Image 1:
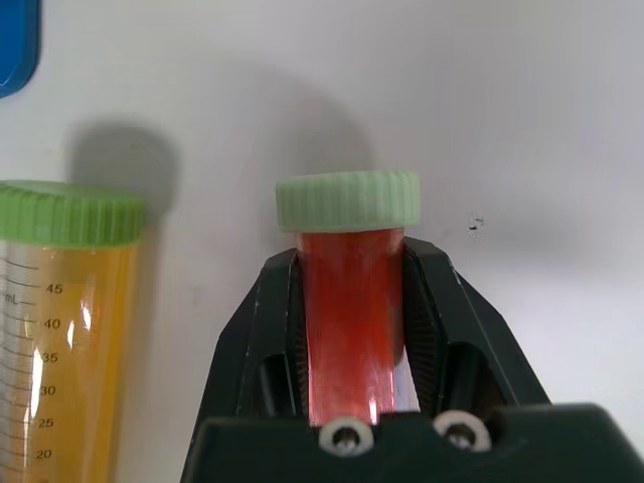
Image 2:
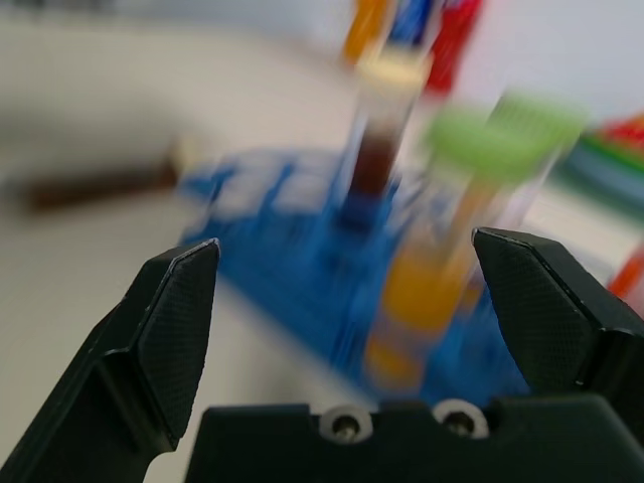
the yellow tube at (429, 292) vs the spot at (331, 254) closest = The yellow tube at (429, 292).
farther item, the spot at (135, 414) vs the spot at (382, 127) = The spot at (382, 127).
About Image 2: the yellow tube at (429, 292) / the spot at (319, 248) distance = 76 mm.
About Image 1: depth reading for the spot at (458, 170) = 104 mm.
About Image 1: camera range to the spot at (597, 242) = 103 mm.
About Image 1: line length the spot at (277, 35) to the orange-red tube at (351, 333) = 79 mm.
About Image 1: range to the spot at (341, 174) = 80 mm.
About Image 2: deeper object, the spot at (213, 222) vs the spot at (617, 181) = The spot at (617, 181).
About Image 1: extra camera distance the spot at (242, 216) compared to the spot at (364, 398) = 21 mm.
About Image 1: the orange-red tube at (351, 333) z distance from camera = 87 mm.
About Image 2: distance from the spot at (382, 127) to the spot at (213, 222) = 100 mm.
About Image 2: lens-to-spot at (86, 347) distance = 60 mm.
